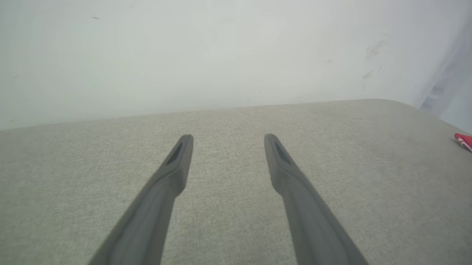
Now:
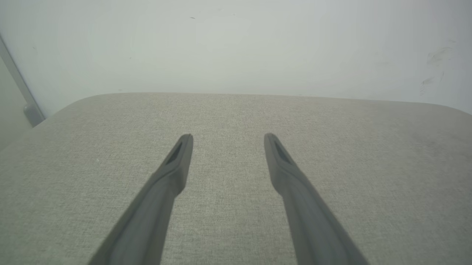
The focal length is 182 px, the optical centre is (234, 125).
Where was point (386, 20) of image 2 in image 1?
[325, 17]
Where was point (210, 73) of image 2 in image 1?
[134, 87]
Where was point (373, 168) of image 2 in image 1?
[338, 214]
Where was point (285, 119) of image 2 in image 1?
[224, 150]
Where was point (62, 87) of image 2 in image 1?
out of view
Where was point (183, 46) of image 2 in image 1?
[88, 56]
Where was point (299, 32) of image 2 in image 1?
[236, 33]
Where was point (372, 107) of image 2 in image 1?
[323, 115]
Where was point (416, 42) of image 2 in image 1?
[355, 39]
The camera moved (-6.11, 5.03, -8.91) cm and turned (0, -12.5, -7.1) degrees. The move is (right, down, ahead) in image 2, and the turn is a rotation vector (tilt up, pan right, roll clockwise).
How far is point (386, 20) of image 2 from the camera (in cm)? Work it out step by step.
In image 1: (325, 17)
Lens distortion: too large to triangulate
Depth ~ 52.6 cm
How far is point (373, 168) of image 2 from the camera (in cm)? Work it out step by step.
In image 1: (338, 214)
Lens distortion: small
Without the rotation = (338, 214) rotated by (0, 12.5, 7.1) degrees = (384, 245)
Parallax in y = 245 - 168 = 77 px
Pixels from centre = 245 - 125 = 120 px
Depth = (focal length * move down - pixels from centre * move ahead) / parallax = (182 * 5.03 - 120 * (-8.91)) / 77 = (915.46 - (-1069.2)) / 77 = 1984.66 / 77 = 25.8 cm
